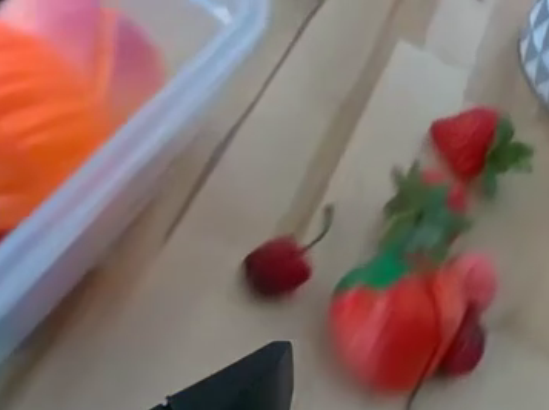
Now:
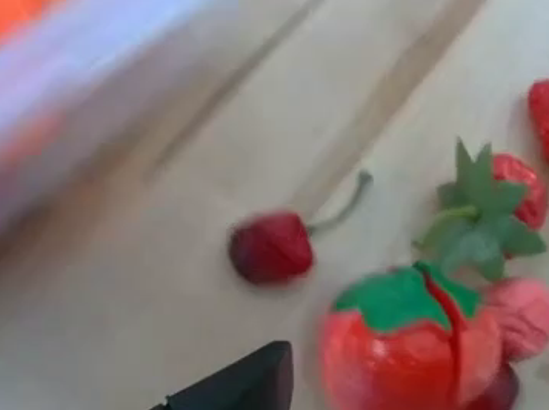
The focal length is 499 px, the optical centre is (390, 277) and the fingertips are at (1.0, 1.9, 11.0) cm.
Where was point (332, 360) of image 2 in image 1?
[346, 330]
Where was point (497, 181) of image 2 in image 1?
[428, 185]
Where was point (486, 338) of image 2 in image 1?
[454, 293]
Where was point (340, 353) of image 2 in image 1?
[351, 323]
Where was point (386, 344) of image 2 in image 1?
[385, 304]
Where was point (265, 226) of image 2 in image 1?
[272, 248]
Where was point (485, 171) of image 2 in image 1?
[417, 181]
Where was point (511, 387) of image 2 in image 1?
[479, 332]
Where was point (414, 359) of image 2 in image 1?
[407, 313]
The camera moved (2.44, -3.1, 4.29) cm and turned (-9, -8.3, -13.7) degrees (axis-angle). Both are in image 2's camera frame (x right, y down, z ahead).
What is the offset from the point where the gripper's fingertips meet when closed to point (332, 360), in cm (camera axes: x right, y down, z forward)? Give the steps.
Match in image 1: (346, 330)
Lens distortion: small
Without the rotation = (346, 330) rotated by (9, 8.3, 13.7) degrees = (416, 249)
Shift in y = 249 - 360 = -111 px
Pixels from centre = 249 - 277 = -28 px
Depth = (focal length * move down - pixels from centre * move ahead) / shift = (499 * (-3.1) - (-28) * 4.29) / (-111) = (-1546.9 - (-120.12)) / (-111) = -1426.78 / (-111) = 12.9 cm
Right of the camera = (x - centre x) * depth / focal length = (332 - 390) * 12.9 / 499 = -1.5 cm
Down from the camera = (y - centre y) * depth / focal length = (360 - 277) * 12.9 / 499 = 2.1 cm
Offset = (right, down, depth) - fingertips = (-1.5, 2.1, 12.9) - (1.0, 1.9, 11.0) = (-2.5, 0.2, 1.9) cm
Between the fingers? no
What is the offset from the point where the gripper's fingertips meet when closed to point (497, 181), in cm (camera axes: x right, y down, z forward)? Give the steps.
Match in image 1: (428, 185)
Lens distortion: small
Without the rotation = (428, 185) rotated by (9, 8.3, 13.7) degrees = (537, 120)
Shift in y = 120 - 181 = -61 px
Pixels from centre = 120 - 277 = -157 px
Depth = (focal length * move down - pixels from centre * move ahead) / shift = (499 * (-3.1) - (-157) * 4.29) / (-61) = (-1546.9 - (-673.53)) / (-61) = -873.37 / (-61) = 14.3 cm
Right of the camera = (x - centre x) * depth / focal length = (497 - 390) * 14.3 / 499 = 3.1 cm
Down from the camera = (y - centre y) * depth / focal length = (181 - 277) * 14.3 / 499 = -2.8 cm
Offset = (right, down, depth) - fingertips = (3.1, -2.8, 14.3) - (1.0, 1.9, 11.0) = (2.1, -4.7, 3.3) cm
Between the fingers? no
